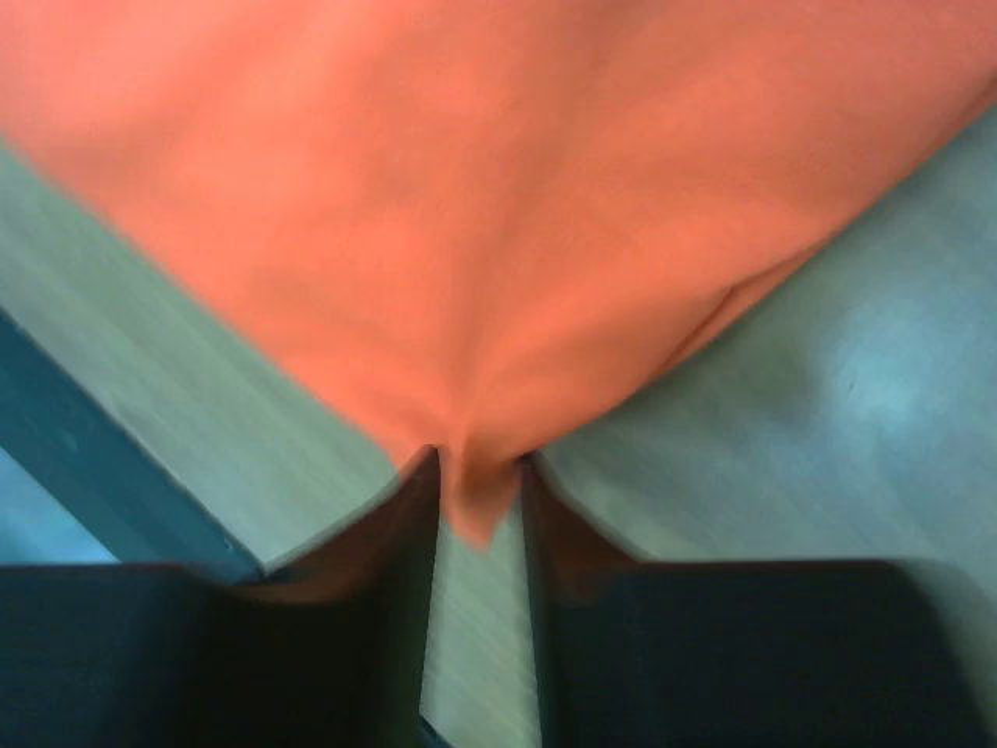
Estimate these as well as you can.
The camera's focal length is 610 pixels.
fingertip-to-orange cloth at 475,214 distance:
57 millimeters.
